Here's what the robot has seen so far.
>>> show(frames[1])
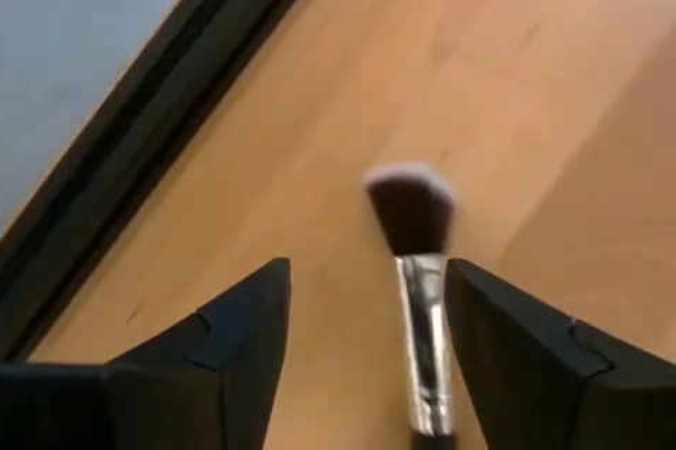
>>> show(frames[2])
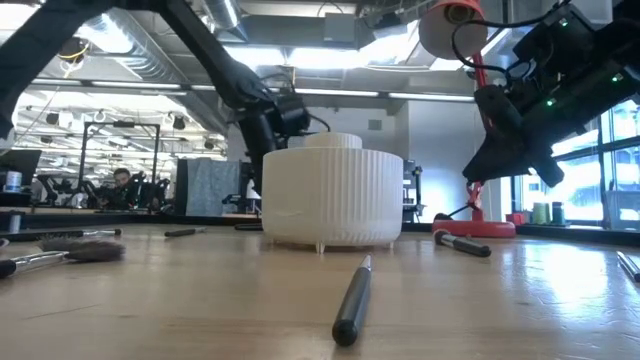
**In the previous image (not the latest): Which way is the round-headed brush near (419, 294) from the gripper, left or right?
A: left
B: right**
B

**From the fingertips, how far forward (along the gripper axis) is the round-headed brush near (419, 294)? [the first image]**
1.2cm.

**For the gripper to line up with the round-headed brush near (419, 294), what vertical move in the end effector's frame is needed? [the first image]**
1.1cm down.

